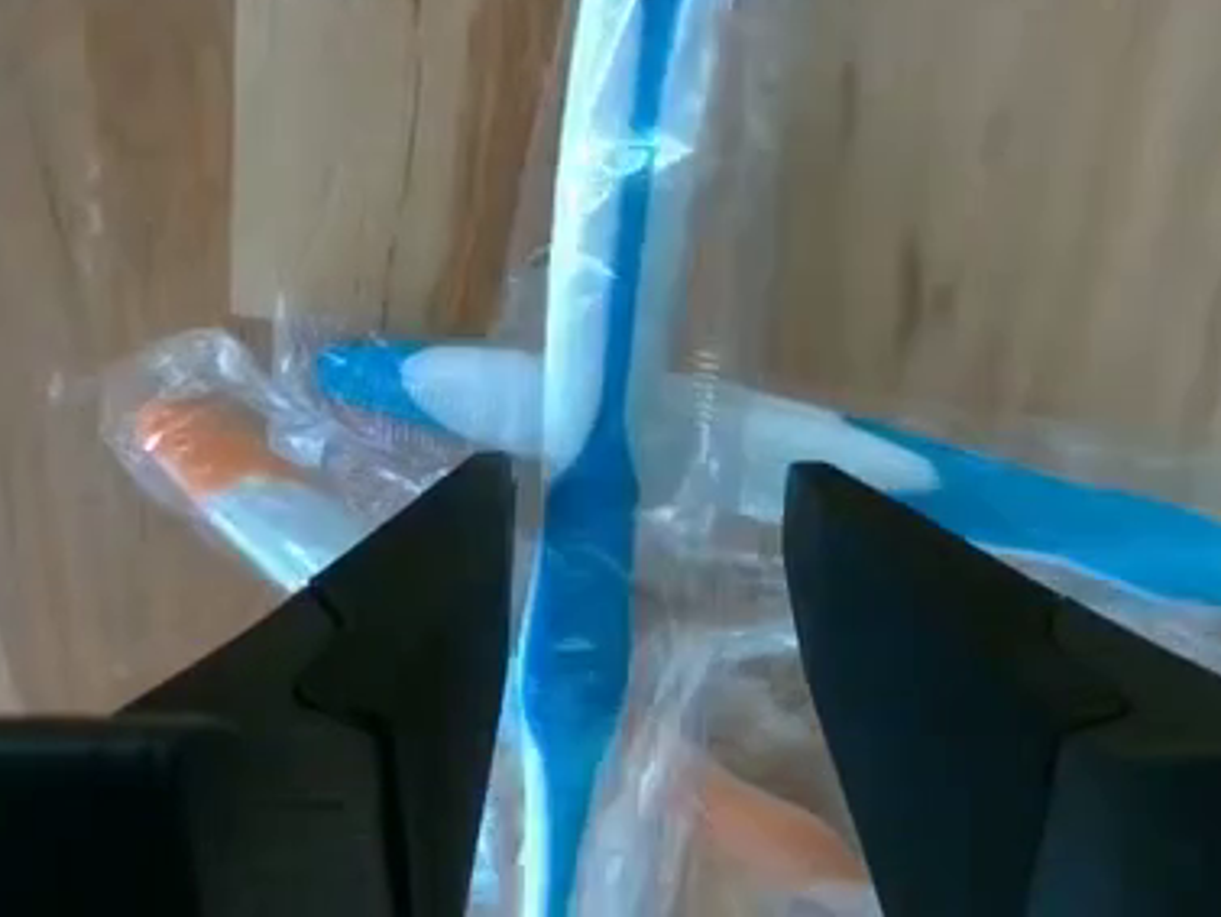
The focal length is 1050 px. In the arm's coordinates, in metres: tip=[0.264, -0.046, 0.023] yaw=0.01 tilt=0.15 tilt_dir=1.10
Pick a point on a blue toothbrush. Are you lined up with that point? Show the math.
Blue toothbrush: at (600, 367)
Spot straight below the gripper: (649, 514)
Gap right in the image ≈ -0.006 m
Gap up in the image ≈ 0.016 m
Image right, in the arm's axes = (cos(yaw), sin(yaw)) = (cos(0.01), sin(0.01)) = (1.000, 0.010)
Image up, in the arm's axes = (-sin(yaw), cos(yaw)) = (-0.010, 1.000)
Move = gap right * image right + gap up * image up = -0.006 * (1.000, 0.010) + 0.016 * (-0.010, 1.000) = (-0.006, 0.016) m
Target = tip + move = (0.264, -0.046) + (-0.006, 0.016) = (0.258, -0.030) m
Length of the move = sqrt((-0.006)^2 + 0.016^2) = 0.017 m
Lined up (within 0.02 m)? 0.017 < 0.02, so yes
